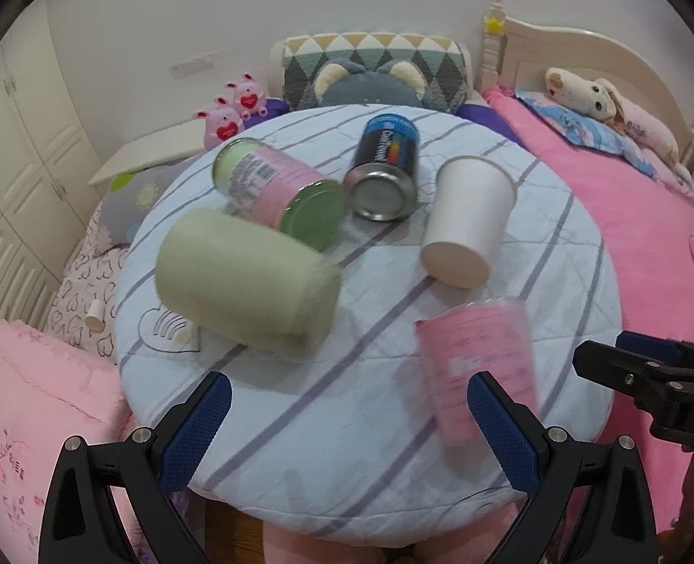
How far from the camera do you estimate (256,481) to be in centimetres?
13.5

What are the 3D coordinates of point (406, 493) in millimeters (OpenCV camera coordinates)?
(34, 120, 128)

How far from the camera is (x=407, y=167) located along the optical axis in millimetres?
218

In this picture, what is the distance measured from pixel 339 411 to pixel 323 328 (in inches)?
2.05

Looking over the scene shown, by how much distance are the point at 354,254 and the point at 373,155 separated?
83 millimetres

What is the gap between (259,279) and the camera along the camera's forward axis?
0.144 m

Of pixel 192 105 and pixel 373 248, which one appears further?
pixel 192 105

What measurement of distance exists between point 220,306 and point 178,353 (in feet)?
0.261

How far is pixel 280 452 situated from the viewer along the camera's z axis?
145 mm

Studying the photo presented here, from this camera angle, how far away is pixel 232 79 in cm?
100.1

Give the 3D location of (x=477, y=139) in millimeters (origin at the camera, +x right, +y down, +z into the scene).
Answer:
(187, -207, 346)

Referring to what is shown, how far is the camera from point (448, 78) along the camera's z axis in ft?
2.577

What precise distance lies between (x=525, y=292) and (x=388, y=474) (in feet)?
0.554

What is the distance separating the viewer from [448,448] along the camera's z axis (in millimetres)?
141

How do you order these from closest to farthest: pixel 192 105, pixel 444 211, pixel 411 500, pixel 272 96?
pixel 411 500, pixel 444 211, pixel 272 96, pixel 192 105

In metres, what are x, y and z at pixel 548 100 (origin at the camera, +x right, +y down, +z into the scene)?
(0.776, -0.713, 0.737)

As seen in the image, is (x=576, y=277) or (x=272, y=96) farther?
(x=272, y=96)

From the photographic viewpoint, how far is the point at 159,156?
0.938m

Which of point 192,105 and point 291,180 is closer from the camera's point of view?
point 291,180

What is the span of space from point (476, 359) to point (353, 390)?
0.260 feet

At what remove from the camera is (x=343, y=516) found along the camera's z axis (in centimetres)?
12.3

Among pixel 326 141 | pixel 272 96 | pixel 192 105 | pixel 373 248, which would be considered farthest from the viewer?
pixel 192 105

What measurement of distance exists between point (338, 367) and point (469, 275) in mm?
109
